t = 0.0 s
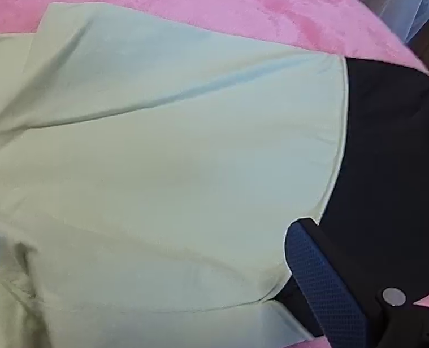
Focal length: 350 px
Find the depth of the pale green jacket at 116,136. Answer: 0.189 metres
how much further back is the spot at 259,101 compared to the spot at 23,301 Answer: 0.090 metres
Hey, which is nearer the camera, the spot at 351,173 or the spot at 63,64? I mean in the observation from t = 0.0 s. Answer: The spot at 63,64
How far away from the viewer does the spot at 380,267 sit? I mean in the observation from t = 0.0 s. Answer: 0.189 metres
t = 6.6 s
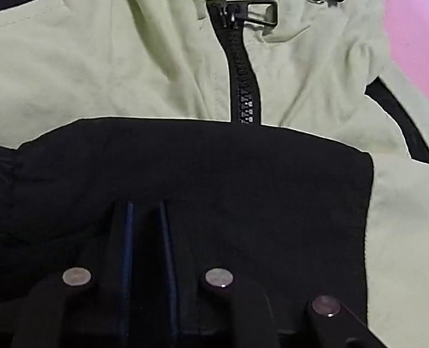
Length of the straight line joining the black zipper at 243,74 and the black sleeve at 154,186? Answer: 0.068 metres
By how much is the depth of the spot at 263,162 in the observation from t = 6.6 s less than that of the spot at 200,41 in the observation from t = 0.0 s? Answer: 0.106 metres
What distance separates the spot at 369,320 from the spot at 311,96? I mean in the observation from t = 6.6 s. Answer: 0.119 metres
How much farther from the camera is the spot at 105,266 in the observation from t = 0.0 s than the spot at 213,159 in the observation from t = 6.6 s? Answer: 0.026 metres
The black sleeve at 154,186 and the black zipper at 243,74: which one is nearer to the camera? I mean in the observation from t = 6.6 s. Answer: The black sleeve
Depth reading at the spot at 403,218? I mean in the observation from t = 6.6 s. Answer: 0.183 metres
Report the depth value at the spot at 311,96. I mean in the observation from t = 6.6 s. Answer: 0.163 metres
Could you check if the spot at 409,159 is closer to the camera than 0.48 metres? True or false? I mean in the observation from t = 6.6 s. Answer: True
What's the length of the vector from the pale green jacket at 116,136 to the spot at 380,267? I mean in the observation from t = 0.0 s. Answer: 0.176 metres
